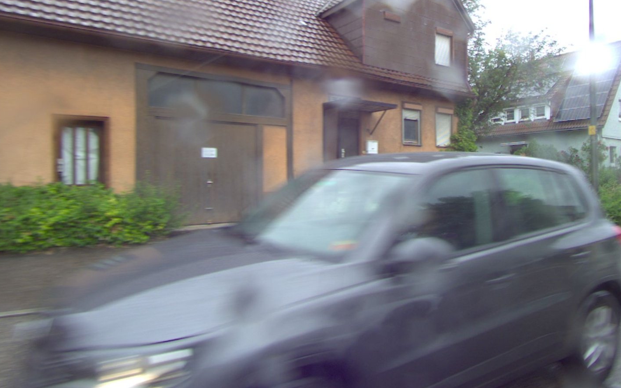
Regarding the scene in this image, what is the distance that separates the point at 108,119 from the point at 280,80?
4238 mm

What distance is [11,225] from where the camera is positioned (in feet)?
22.7

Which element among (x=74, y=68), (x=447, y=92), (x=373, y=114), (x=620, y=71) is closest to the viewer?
(x=74, y=68)

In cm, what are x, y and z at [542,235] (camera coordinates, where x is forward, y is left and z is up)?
(278, -153, -26)

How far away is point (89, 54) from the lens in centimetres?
877

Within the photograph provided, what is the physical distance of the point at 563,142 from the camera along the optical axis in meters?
22.4

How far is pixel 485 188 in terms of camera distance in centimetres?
277

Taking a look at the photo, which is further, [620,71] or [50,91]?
[620,71]

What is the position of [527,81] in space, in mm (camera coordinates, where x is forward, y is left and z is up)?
(16892, -8800, 4375)

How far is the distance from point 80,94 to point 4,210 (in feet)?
9.14

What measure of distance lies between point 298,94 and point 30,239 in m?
6.86

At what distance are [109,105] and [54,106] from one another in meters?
0.97

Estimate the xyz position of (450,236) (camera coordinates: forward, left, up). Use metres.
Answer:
(2.42, -0.79, -0.23)

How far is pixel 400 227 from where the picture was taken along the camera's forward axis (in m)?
3.99

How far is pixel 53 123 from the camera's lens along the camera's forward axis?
8522mm

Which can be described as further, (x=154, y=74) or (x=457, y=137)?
(x=457, y=137)

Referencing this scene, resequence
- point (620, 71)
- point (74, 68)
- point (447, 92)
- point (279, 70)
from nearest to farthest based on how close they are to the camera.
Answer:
point (74, 68)
point (279, 70)
point (447, 92)
point (620, 71)

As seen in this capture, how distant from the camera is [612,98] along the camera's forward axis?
71.5 ft

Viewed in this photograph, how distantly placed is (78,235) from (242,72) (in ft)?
17.2

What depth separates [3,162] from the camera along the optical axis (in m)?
8.11

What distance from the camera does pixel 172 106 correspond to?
9.68m

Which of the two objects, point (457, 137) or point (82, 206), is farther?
point (457, 137)

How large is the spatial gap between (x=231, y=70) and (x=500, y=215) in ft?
28.4
